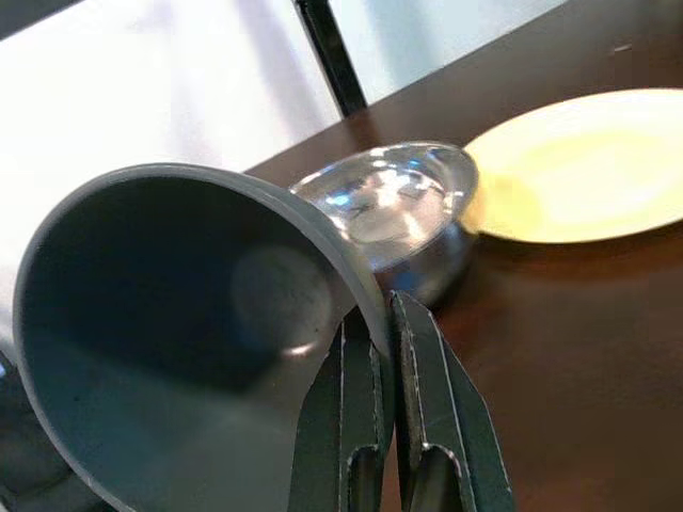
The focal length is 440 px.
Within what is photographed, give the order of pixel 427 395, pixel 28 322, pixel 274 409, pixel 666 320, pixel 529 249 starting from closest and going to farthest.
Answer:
pixel 427 395 → pixel 28 322 → pixel 274 409 → pixel 666 320 → pixel 529 249

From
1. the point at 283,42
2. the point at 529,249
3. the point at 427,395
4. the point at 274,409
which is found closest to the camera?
the point at 427,395

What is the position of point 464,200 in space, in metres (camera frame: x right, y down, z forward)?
(0.072, -0.033, 0.261)

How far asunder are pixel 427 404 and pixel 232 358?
3.31 inches

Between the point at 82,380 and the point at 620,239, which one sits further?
the point at 620,239

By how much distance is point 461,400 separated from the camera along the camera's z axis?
0.07 m

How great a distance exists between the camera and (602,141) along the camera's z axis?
1.040ft

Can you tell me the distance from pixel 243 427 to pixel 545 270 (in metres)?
0.20

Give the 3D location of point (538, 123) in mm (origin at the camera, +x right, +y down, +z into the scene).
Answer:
(159, -109, 356)

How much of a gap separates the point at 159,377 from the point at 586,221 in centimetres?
24.8

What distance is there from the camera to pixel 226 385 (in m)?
0.13

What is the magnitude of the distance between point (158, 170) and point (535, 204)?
275 millimetres

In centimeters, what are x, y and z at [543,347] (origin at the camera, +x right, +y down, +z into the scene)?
(9.7, 4.5, 21.2)

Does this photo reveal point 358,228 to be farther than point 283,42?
No

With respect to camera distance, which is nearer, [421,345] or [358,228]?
[421,345]

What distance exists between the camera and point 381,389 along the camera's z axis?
7.6 cm

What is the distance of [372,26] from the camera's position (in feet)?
2.42

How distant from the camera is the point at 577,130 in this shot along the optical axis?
1.094 ft

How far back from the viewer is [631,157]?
29.2 cm

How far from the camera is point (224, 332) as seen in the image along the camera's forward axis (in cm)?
13.4

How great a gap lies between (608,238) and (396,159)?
0.493 ft

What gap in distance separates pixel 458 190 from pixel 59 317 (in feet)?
0.76

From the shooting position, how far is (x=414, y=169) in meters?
0.32
